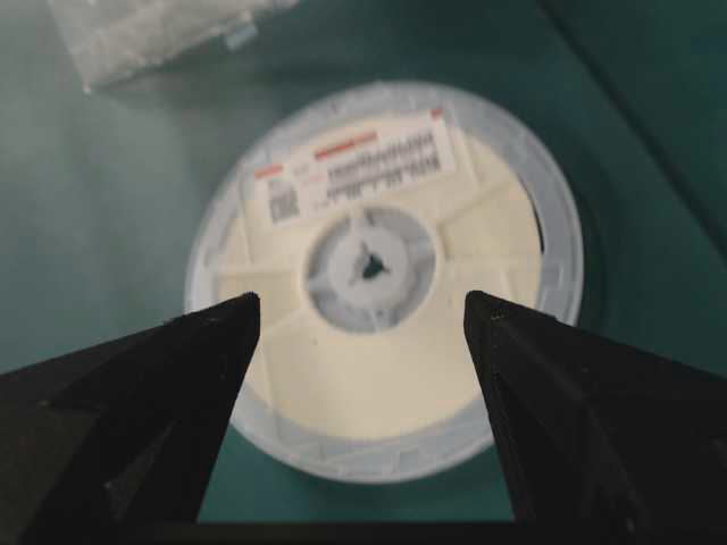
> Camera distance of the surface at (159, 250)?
Approximately 375 mm
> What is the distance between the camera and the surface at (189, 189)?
Approximately 381 mm
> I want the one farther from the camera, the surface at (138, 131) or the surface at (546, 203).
The surface at (138, 131)
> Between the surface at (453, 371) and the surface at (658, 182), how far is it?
Approximately 115 mm
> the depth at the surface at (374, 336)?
Approximately 317 mm
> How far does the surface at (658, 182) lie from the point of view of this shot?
Approximately 304 mm
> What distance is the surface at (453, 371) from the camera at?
Approximately 301 mm
